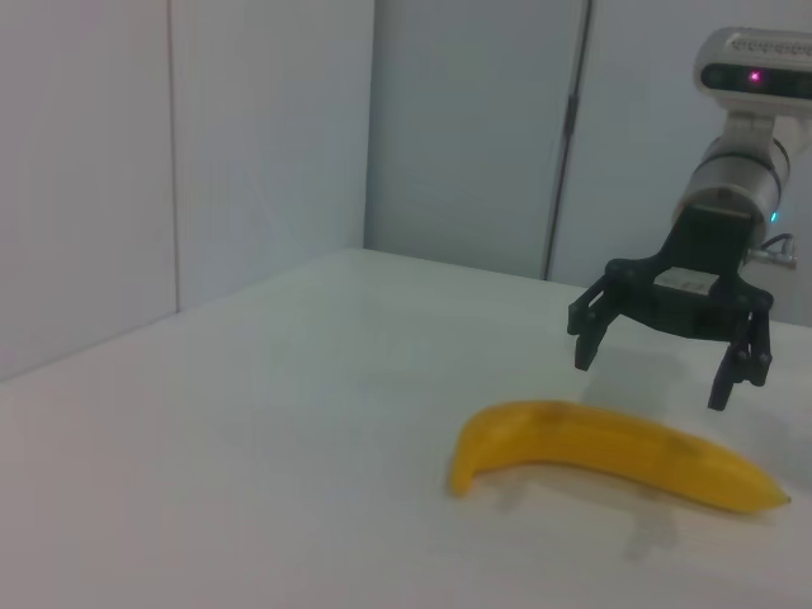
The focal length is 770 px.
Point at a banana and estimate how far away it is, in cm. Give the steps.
Pixel: (609, 452)
Endpoints: (455, 445), (753, 463)
Apparent span = √((753 - 455)² + (463 - 445)²) = 299 px
Actual span ≈ 17.1 cm
Depth = focal length · actual span / apparent span = 770 · 17.1 / 299 = 44.0 cm
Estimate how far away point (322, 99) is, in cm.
85.2
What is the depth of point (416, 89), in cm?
93.7
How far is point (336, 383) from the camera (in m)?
0.581
